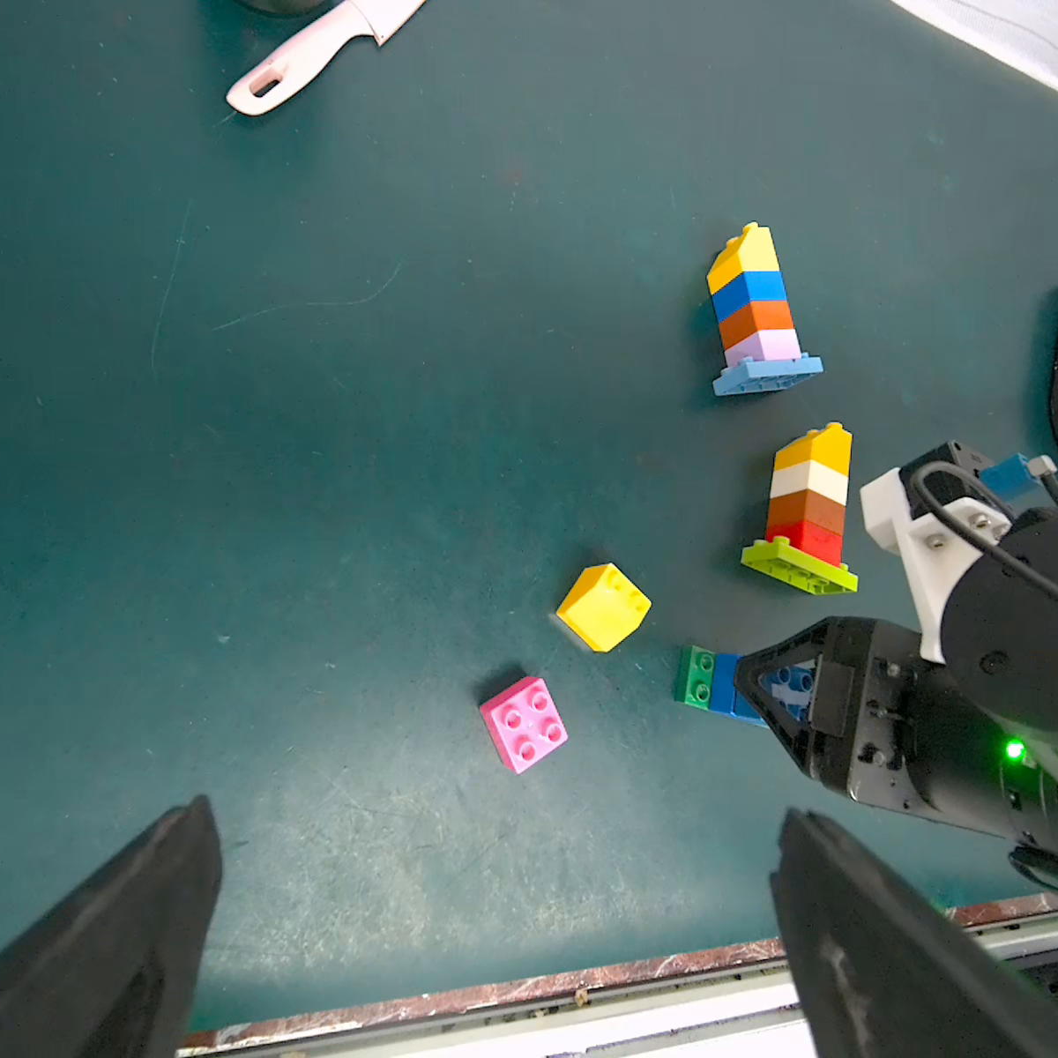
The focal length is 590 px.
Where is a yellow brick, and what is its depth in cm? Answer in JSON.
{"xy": [603, 607], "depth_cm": 30.5}
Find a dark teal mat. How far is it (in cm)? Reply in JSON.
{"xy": [27, 458], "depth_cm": 25.5}
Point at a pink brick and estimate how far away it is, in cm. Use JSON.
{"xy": [522, 723], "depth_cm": 28.5}
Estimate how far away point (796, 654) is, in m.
0.293
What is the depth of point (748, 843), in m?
0.339
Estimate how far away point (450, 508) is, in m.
0.312
